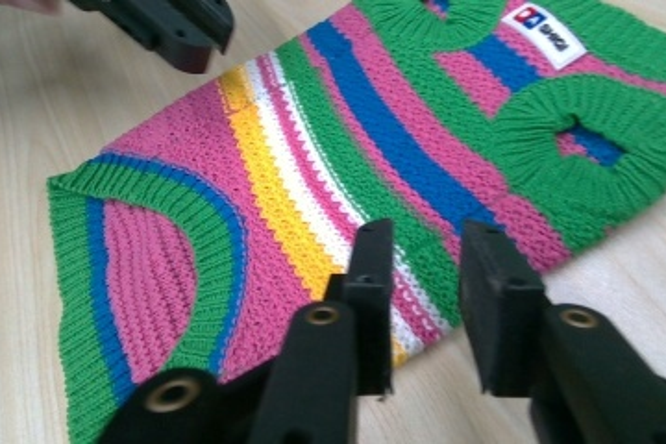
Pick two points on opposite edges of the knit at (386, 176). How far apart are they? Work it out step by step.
Actual size ≈ 26.5 cm
Endpoints: (62, 357), (654, 28)
Size in pixels = √((654 - 62)² + (357 - 28)²) = 677 px
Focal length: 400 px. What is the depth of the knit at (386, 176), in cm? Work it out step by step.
Distance from the camera = focal length · actual size / size in pixels = 400 · 26.5 / 677 = 15.7 cm
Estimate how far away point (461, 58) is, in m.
0.174
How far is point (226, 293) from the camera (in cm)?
15.2
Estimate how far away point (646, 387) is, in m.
0.052
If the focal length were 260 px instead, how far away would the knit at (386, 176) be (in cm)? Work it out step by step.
Distance from the camera = focal length · actual size / size in pixels = 260 · 26.5 / 677 = 10.2 cm
